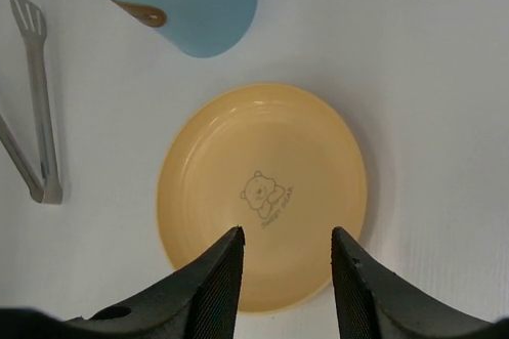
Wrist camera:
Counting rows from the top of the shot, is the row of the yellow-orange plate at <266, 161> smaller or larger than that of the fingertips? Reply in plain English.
The row number is smaller for the yellow-orange plate at <266, 161>.

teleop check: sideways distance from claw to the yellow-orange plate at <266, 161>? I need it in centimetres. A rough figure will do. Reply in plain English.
The lateral shift required before the jaws line up with the yellow-orange plate at <266, 161> is 2 cm to the left.

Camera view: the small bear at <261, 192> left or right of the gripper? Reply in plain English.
Relative to my fingers, the small bear at <261, 192> is on my left.

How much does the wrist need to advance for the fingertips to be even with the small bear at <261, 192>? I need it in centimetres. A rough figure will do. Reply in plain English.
In the gripper's forward direction, the gap from the tips to the small bear at <261, 192> measures 14 cm.

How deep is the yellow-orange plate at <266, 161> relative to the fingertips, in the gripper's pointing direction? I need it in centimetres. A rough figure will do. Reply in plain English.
Along the gripper's pointing direction, the yellow-orange plate at <266, 161> lies ahead of the fingertips by 17 cm.

